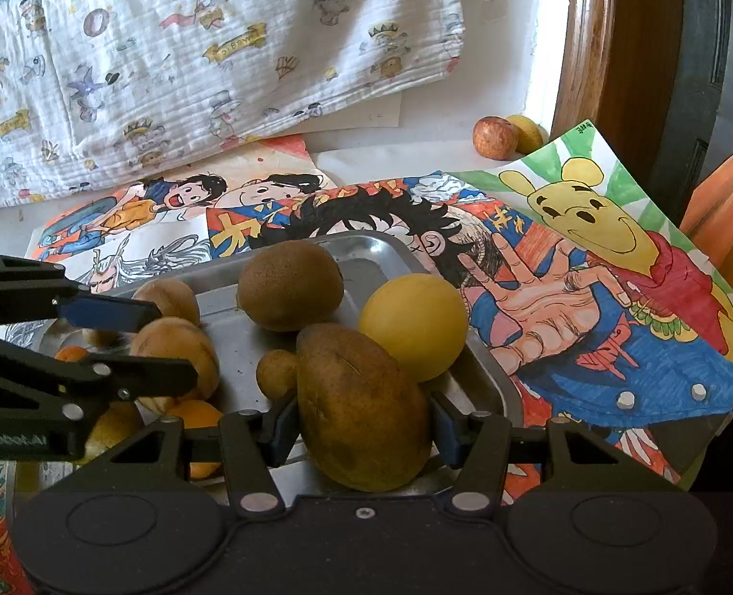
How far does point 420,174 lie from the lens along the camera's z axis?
0.41 metres

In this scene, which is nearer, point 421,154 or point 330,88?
point 330,88

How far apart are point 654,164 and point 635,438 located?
1.944 feet

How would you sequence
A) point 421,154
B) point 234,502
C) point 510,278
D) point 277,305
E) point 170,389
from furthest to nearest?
point 421,154 > point 510,278 > point 277,305 > point 170,389 > point 234,502

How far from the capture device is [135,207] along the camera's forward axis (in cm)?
36.1

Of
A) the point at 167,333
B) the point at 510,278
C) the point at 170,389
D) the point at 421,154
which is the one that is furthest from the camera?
the point at 421,154

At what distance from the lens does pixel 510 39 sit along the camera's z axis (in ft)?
1.34

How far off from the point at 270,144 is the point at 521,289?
0.35m

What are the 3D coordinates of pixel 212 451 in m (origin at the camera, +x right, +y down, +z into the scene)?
(-0.041, 0.041, 0.084)

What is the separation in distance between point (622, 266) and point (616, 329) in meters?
0.13

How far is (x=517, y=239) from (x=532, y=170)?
8.00 inches

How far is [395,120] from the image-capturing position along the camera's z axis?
0.46 m

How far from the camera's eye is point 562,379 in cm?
18.8

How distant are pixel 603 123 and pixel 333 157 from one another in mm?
385

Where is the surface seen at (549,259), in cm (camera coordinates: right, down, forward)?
(14.2, -3.0, 25.4)

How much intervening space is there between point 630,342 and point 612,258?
140mm

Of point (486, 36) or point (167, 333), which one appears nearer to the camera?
point (167, 333)

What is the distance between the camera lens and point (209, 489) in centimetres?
13.5

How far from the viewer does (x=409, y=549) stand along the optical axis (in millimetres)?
43

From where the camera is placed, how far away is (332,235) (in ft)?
0.93

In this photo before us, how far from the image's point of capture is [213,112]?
0.35 meters

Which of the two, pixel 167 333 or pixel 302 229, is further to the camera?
pixel 302 229

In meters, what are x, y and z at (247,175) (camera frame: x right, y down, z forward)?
(-0.145, -0.150, 0.407)
